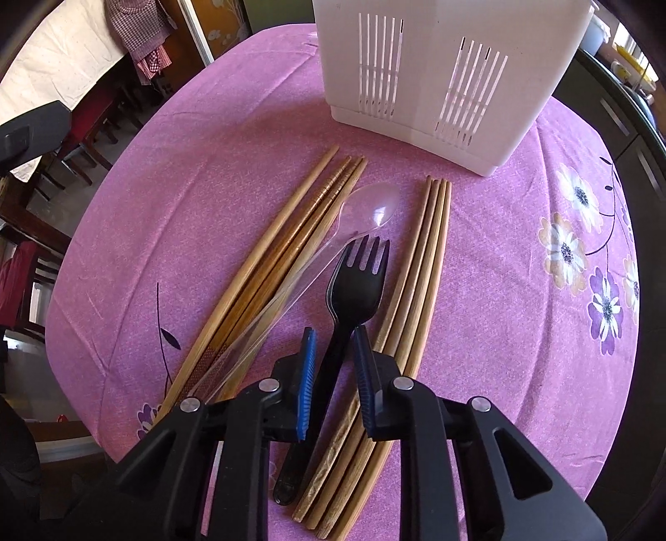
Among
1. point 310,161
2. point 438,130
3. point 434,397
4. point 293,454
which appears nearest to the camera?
point 434,397

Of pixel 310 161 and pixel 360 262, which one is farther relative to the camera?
pixel 310 161

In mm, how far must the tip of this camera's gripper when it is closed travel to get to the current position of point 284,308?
32

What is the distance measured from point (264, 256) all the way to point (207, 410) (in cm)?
9.5

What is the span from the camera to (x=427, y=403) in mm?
65

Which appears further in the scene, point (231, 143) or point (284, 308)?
point (231, 143)

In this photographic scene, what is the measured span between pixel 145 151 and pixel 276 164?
0.163m

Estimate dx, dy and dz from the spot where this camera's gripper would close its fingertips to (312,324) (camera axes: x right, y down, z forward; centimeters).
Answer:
(-1.1, -1.0, 0.4)

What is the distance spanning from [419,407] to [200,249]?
0.150m

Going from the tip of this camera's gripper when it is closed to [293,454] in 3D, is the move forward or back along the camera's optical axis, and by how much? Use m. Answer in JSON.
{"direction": "back", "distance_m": 0.020}

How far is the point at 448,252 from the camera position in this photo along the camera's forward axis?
13.9 cm

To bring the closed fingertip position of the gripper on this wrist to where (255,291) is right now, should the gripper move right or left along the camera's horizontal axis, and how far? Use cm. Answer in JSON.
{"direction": "left", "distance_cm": 4.3}

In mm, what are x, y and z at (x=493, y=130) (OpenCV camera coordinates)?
(96, -86, 111)

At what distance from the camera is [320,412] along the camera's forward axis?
11.7 centimetres

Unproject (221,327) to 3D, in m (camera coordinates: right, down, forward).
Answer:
(-0.061, 0.029, 0.132)

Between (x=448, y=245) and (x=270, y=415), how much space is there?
129 mm

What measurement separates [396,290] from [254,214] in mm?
97

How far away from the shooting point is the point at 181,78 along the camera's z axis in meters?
0.835

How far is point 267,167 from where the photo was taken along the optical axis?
0.540 ft

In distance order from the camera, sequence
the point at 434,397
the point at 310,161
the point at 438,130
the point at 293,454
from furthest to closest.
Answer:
the point at 310,161, the point at 438,130, the point at 293,454, the point at 434,397

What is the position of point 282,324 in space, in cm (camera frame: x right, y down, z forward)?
(-2.6, 2.7, 13.4)

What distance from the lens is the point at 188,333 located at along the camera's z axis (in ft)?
0.445

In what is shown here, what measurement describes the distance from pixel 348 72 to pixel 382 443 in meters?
0.212

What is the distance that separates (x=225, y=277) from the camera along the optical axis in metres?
0.144

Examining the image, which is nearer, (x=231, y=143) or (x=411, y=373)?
(x=411, y=373)

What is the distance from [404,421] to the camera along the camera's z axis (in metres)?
0.063

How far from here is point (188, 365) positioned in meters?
0.126
